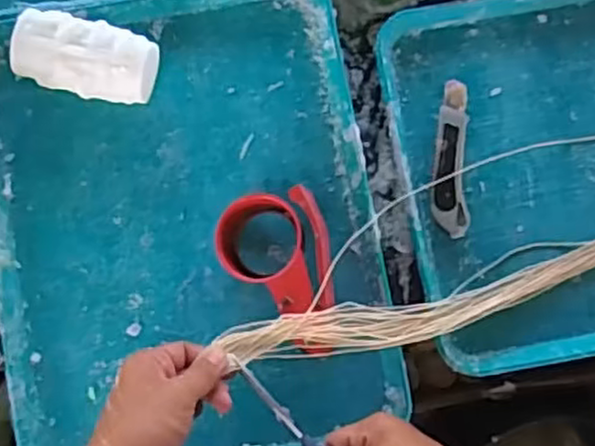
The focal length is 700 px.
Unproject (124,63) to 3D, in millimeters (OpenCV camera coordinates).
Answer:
(-148, -136, 595)

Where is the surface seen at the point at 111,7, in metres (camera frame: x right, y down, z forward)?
(-0.171, -0.198, 0.643)

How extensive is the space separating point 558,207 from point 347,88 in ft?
0.737

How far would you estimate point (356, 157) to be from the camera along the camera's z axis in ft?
2.117

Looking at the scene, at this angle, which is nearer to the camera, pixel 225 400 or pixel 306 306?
pixel 225 400

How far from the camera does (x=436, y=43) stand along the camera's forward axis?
2.212 ft

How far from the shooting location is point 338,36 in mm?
670

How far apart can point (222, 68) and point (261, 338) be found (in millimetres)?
268

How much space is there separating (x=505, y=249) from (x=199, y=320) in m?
0.288

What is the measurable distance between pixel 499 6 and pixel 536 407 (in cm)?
64.5

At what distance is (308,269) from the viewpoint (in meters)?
0.593

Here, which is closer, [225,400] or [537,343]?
[225,400]

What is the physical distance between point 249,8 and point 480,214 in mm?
291

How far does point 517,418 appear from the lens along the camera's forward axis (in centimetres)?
107.0

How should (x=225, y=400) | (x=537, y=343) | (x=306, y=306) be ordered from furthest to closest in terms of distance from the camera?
(x=537, y=343), (x=306, y=306), (x=225, y=400)

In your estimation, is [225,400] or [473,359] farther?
[473,359]

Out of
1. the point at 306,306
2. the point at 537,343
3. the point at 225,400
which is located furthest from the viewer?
the point at 537,343

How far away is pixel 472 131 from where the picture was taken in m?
0.667

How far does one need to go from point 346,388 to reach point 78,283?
0.262 meters

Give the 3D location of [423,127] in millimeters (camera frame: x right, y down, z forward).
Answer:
(119, -90, 665)

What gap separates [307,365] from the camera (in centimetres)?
63.3

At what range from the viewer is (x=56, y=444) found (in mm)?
621

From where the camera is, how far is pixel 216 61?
662 mm
